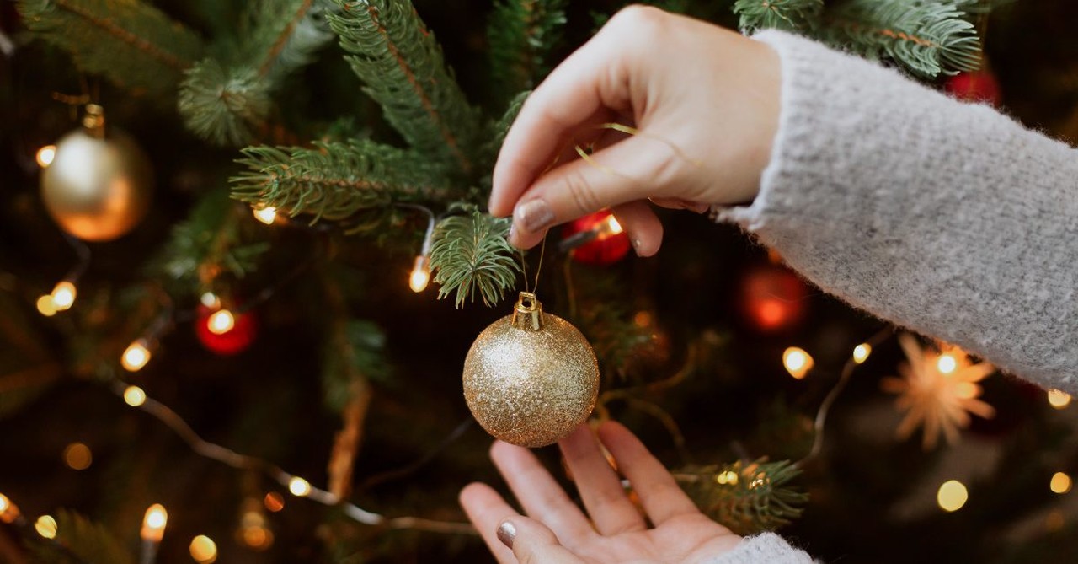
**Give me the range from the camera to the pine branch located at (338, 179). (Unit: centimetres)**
38.5 cm

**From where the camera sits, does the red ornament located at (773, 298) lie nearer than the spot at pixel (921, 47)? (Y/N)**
N

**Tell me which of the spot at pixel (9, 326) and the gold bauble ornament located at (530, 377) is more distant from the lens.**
the spot at pixel (9, 326)

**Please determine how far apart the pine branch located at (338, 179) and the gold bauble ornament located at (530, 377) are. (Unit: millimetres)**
124 mm

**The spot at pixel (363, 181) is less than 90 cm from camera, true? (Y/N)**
Y

